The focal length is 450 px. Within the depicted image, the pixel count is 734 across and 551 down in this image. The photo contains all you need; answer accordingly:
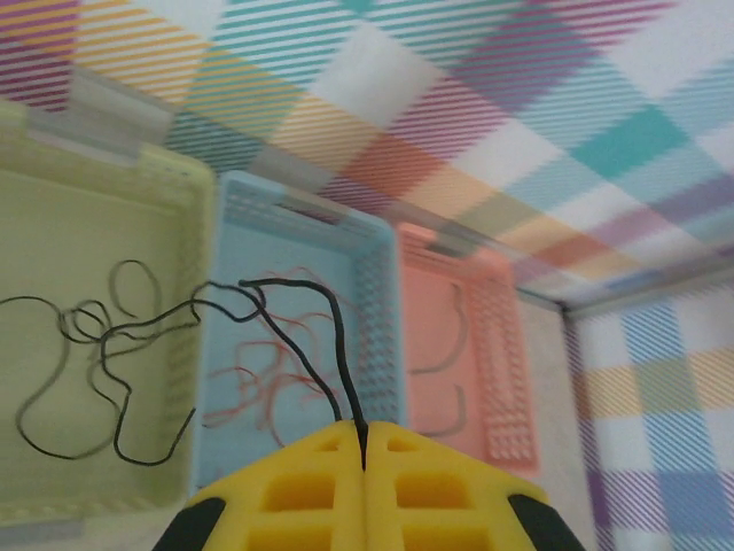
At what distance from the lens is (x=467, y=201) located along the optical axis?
55.9 cm

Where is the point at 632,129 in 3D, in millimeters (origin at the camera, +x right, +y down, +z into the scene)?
(268, -146, 440)

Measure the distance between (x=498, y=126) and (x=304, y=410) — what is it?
1.147 feet

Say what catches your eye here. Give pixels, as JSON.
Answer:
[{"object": "black cable", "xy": [338, 334]}]

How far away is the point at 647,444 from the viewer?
738 millimetres

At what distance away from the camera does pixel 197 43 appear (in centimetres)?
35.5

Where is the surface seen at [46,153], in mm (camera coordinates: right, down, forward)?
(-262, -103, 372)

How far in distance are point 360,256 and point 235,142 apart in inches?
7.73

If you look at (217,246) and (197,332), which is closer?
(197,332)

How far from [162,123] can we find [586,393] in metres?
0.827

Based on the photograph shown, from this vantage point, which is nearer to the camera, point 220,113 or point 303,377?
point 220,113

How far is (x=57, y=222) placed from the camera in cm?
39.6

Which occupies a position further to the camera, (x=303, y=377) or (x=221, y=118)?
(x=303, y=377)

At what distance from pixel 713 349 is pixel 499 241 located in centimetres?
38.8

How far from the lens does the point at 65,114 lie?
1.388 feet

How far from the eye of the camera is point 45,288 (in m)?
0.375

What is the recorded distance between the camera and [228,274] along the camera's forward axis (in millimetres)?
473

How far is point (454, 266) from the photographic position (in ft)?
2.120
